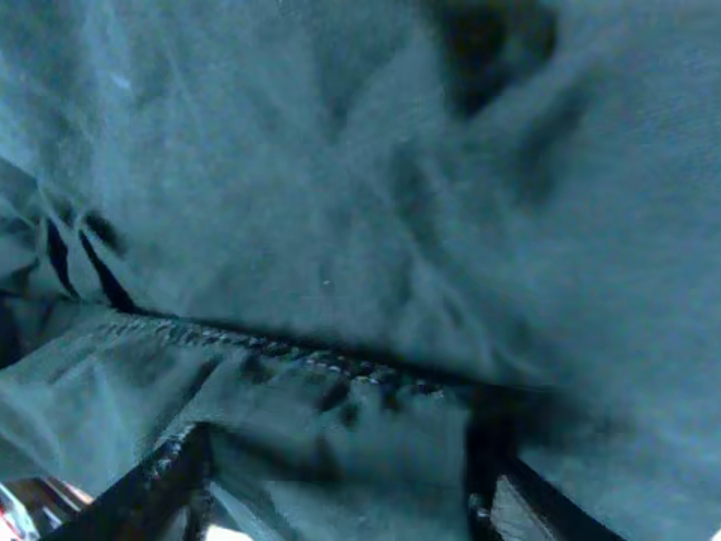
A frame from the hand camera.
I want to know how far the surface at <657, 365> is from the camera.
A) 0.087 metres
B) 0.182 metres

A

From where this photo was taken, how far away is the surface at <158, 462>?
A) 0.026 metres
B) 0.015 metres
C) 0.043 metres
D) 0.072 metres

D

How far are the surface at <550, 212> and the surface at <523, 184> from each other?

0.007 metres

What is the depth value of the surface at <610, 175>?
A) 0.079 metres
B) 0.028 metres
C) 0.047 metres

A

